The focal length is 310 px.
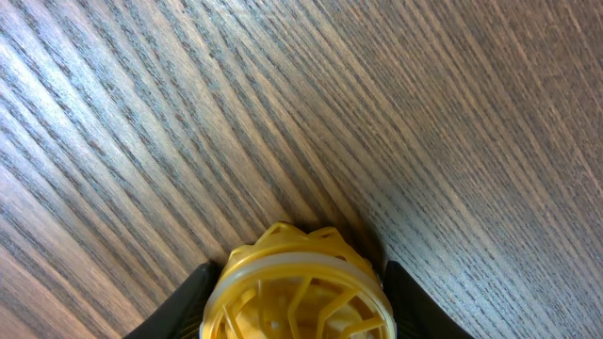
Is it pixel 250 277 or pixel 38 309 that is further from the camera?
pixel 38 309

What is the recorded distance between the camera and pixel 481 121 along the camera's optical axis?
87 mm

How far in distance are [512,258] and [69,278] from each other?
14.3 centimetres

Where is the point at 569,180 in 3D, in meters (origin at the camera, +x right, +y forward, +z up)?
(0.082, 0.092, -0.003)

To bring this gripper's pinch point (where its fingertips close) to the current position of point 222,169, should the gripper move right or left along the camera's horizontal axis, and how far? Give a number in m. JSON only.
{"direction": "left", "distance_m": 0.022}

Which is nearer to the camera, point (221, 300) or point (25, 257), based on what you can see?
point (221, 300)

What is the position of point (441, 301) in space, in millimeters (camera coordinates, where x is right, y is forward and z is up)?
(47, 103, -44)

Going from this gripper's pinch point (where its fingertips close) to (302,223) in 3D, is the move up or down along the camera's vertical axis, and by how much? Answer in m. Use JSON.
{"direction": "up", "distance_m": 0.018}

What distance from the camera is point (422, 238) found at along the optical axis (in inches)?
3.79

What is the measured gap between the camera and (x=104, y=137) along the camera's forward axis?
0.278 ft

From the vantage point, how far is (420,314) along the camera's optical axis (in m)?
0.063

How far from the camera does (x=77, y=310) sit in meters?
0.100

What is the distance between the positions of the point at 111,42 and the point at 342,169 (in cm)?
7.0

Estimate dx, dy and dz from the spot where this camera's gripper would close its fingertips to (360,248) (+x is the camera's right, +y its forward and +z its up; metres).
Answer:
(0.019, 0.001, 0.009)

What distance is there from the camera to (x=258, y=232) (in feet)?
0.308

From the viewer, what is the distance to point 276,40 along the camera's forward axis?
0.260ft

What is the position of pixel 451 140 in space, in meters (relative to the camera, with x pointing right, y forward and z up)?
(0.043, 0.088, 0.009)

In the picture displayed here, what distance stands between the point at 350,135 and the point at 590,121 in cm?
7.0

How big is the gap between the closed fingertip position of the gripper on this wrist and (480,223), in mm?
59

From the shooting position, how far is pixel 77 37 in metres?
0.078

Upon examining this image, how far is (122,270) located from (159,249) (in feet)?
0.048

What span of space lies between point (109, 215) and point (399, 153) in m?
0.088

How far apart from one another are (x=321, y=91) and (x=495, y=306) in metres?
0.094

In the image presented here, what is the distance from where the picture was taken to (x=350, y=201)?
9.2cm
